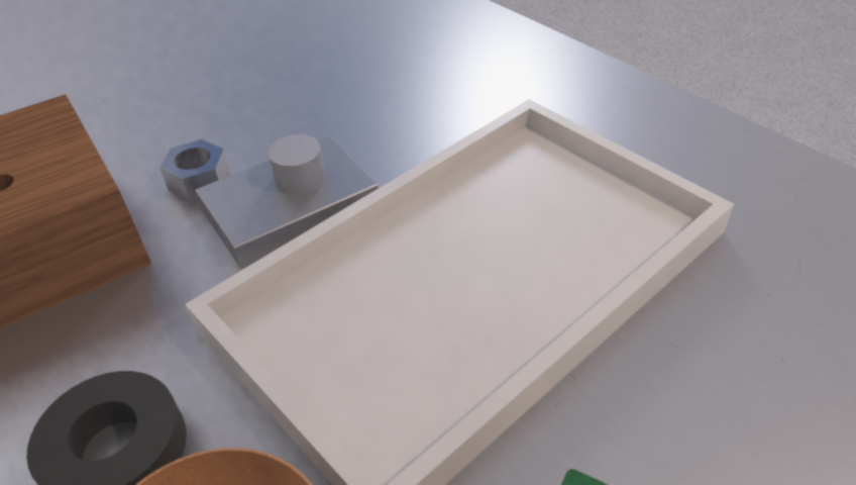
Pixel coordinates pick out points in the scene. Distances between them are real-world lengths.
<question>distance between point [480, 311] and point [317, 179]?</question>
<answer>5.7 in.</answer>
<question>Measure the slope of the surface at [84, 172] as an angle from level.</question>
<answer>0°.</answer>
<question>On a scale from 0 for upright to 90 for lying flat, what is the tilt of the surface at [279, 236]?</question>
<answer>0°.</answer>
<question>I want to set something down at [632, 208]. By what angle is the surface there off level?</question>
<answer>0°.</answer>
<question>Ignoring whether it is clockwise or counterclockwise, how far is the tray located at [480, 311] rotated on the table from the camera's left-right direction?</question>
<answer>43°.</answer>
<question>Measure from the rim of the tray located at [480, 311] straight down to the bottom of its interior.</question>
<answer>0.6 in.</answer>
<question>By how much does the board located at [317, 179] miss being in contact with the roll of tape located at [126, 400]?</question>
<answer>3.7 in.</answer>
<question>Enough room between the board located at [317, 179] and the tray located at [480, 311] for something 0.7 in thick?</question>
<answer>No.</answer>
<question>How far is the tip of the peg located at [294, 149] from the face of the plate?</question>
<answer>0.9 in.</answer>
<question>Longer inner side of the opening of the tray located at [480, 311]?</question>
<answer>10.4 in.</answer>
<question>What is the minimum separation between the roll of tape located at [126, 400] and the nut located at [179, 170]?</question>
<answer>6.0 in.</answer>
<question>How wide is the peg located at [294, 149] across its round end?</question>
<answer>1.3 in.</answer>
